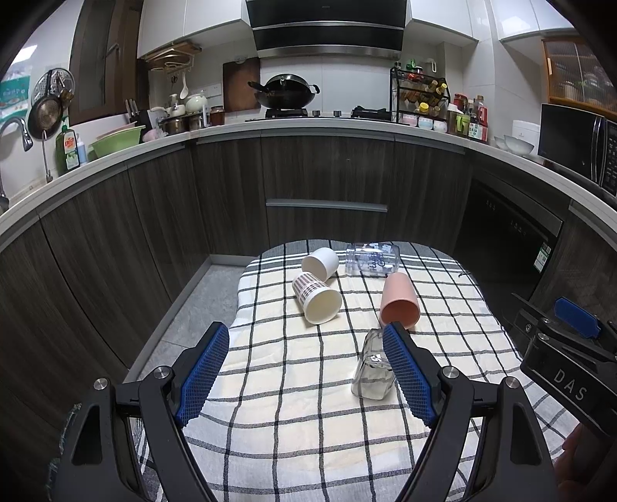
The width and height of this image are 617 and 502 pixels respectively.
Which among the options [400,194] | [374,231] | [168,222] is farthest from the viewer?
[374,231]

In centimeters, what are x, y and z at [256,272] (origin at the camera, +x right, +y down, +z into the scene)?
(-11.8, 2.5, 55.7)

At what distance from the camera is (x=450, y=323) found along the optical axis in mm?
404

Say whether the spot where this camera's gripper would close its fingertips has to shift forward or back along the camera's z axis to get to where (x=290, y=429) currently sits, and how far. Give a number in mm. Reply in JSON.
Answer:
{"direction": "forward", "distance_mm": 127}

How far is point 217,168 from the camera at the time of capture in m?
1.054

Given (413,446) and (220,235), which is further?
(220,235)

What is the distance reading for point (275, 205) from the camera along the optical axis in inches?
44.67

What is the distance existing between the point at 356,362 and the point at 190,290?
107.9cm

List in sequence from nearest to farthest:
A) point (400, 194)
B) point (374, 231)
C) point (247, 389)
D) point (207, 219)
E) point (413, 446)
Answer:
point (413, 446) < point (247, 389) < point (400, 194) < point (374, 231) < point (207, 219)

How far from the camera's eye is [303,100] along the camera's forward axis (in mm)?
1046

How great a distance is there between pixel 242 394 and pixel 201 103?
1639mm

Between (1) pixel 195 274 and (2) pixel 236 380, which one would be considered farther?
(1) pixel 195 274

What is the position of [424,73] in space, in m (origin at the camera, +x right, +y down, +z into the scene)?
(0.708, -1.120, 0.946)

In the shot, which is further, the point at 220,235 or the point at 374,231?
the point at 220,235

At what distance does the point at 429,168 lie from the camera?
0.911 m

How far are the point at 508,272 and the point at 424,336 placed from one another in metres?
0.557

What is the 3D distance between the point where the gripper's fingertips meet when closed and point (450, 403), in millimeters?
89

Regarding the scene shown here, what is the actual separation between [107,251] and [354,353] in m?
0.800

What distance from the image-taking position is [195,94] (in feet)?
3.806

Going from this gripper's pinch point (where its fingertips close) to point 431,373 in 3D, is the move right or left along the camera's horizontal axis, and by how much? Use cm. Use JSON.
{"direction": "right", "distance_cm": 4.7}

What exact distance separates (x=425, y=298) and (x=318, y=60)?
4.966 ft

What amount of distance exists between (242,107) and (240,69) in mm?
296

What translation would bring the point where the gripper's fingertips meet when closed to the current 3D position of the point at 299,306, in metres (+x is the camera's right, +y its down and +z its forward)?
(-0.012, 0.053, 0.332)

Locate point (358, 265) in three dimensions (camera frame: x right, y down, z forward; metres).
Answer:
(0.117, 0.008, 0.524)

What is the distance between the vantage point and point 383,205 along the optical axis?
105.3 cm

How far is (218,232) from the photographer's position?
49.94 inches

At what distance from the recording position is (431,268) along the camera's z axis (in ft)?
1.830
